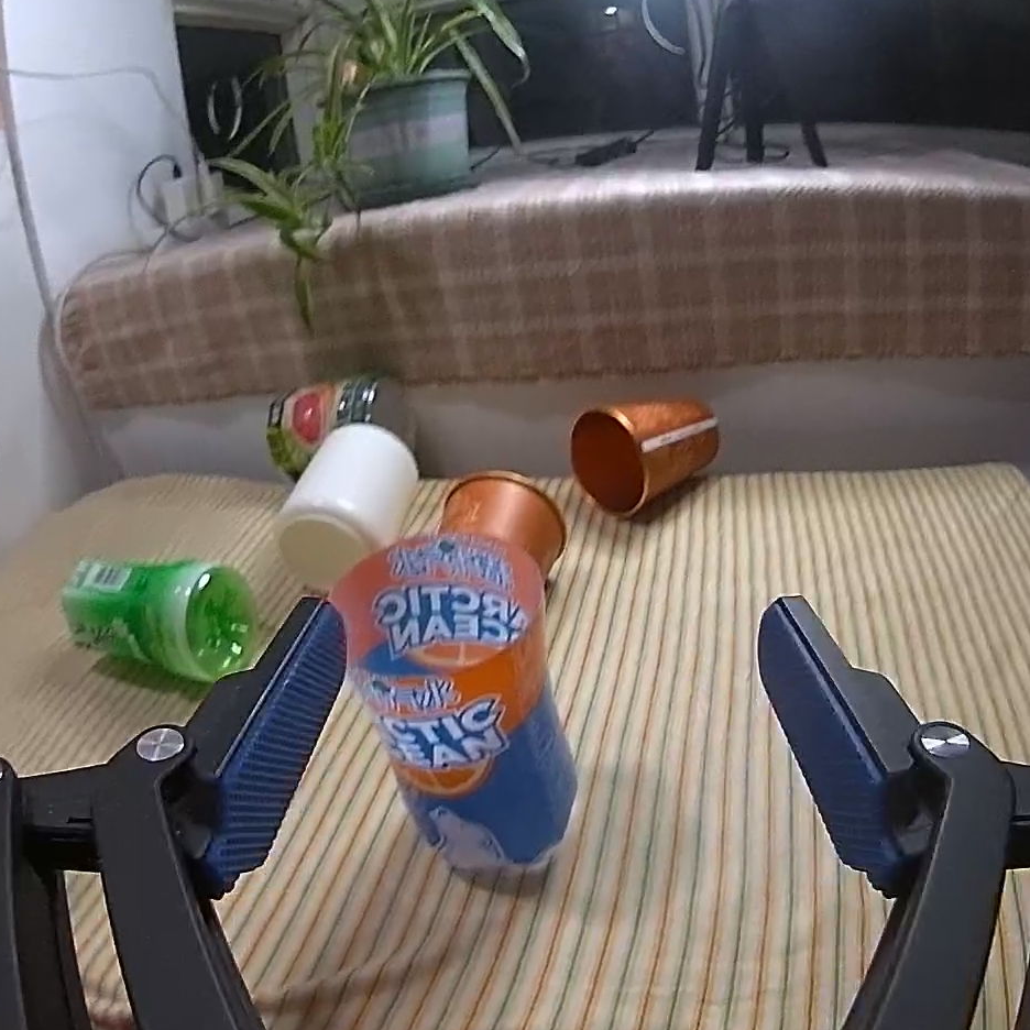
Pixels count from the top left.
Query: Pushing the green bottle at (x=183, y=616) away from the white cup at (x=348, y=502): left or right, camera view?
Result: Left
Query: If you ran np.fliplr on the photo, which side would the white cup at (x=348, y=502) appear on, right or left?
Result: Right
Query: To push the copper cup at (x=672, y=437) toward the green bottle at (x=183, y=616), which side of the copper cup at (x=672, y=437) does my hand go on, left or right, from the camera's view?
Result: Right
